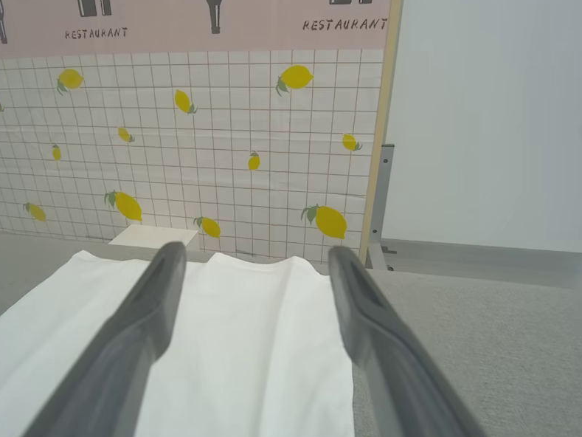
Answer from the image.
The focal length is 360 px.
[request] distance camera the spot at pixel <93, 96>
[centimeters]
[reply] I'd estimate 89.9 centimeters.
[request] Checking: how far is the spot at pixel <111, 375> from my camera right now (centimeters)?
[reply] About 6.4 centimeters from the camera.
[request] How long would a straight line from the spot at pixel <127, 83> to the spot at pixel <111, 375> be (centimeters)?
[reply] Best guess: 97.0 centimeters.
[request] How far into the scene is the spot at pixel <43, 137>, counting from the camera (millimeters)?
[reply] 964 millimeters or so.
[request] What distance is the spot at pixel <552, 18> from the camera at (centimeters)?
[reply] That's 88.5 centimeters.
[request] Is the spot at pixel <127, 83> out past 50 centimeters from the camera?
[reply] Yes
